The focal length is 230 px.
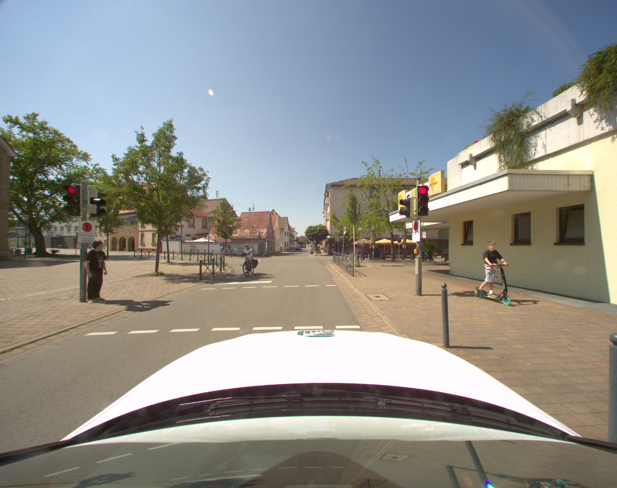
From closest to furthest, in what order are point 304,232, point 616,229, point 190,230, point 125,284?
point 616,229 < point 125,284 < point 304,232 < point 190,230

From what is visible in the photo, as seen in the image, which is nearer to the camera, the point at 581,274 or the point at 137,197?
the point at 581,274

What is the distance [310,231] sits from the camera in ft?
124

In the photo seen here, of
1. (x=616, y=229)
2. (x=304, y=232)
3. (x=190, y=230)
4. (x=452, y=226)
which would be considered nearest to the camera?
(x=616, y=229)

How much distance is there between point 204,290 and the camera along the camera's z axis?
8.01 meters

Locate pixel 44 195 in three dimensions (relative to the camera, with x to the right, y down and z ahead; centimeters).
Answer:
(-3524, -617, 3033)

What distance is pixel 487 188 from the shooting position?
6.09m

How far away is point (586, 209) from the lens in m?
5.67

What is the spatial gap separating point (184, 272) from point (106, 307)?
340 inches

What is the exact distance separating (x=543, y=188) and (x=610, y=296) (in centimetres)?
277

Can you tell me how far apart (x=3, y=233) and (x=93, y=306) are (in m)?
27.4

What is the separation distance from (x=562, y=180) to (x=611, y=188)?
83 centimetres

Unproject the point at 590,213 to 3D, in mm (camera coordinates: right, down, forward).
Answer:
(6732, -694, 5591)

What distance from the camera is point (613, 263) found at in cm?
517

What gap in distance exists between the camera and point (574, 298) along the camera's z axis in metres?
5.57

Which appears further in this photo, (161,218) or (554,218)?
(161,218)

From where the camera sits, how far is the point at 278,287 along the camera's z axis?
826cm

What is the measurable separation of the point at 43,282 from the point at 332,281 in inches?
468

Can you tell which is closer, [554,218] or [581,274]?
[581,274]

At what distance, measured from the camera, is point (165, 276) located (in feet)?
38.6

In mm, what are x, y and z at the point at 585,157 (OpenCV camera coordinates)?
(6727, -2066, 5701)

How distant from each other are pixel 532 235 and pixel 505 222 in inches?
41.3

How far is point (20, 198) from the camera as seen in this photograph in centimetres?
2894
